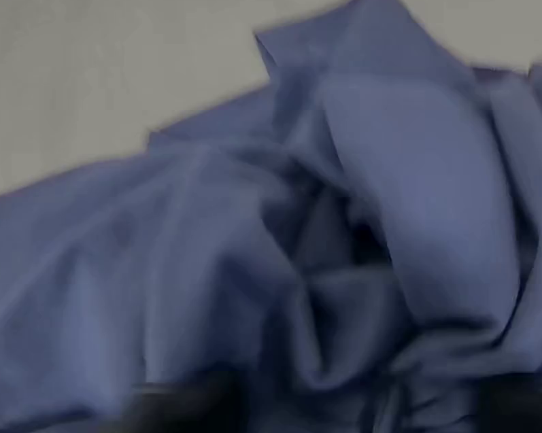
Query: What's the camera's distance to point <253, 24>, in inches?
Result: It's about 9.0 inches away.
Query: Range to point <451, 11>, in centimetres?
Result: 21.9 centimetres.
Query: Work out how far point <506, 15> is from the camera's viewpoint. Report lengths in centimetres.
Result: Depth: 21.5 centimetres.
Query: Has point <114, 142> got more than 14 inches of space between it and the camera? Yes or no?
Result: no
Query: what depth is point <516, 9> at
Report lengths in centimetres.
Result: It's roughly 21.6 centimetres from the lens.
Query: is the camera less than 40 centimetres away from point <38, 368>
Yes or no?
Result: yes
